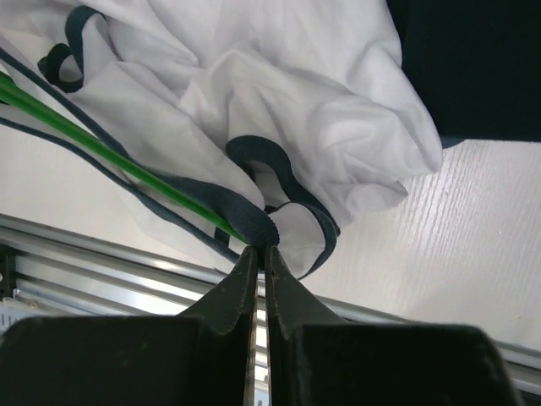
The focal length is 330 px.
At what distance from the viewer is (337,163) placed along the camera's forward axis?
234mm

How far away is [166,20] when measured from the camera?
0.236 m

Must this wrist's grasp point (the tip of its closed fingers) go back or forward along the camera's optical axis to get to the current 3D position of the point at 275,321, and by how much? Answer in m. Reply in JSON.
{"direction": "back", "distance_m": 0.079}

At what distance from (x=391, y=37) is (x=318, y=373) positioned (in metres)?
0.185

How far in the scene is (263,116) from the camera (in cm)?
21.8

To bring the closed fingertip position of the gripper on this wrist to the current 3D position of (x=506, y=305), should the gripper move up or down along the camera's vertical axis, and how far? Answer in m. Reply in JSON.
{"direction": "down", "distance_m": 0.062}

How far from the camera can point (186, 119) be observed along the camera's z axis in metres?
0.221

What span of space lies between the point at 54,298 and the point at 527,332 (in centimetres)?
48.3

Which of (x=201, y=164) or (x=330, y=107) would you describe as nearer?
(x=330, y=107)

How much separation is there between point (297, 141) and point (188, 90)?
0.079m

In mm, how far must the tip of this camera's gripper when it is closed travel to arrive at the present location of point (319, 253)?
75

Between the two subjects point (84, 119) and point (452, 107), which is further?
point (84, 119)

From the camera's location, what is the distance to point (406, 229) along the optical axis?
275mm

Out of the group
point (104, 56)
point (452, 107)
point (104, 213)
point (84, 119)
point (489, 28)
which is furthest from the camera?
point (104, 213)

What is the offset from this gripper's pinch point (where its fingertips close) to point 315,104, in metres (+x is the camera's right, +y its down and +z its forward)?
(0.029, -0.077, 0.036)

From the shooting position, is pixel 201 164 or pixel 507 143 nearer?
pixel 201 164

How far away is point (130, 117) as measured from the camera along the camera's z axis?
0.739 feet

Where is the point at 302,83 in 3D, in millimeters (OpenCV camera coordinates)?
(17, -67, 181)

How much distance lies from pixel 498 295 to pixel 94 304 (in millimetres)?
405

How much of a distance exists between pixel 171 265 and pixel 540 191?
328mm

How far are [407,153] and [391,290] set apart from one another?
0.140 m

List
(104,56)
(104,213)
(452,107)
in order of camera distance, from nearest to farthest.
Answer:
(452,107) → (104,56) → (104,213)

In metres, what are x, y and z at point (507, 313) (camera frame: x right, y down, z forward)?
(0.196, 0.089, 0.270)

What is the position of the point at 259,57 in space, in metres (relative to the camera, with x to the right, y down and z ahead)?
(-0.006, -0.083, 0.183)

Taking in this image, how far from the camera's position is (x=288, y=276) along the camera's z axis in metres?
0.104

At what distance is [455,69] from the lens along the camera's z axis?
16.7 cm

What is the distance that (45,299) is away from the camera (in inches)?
15.42
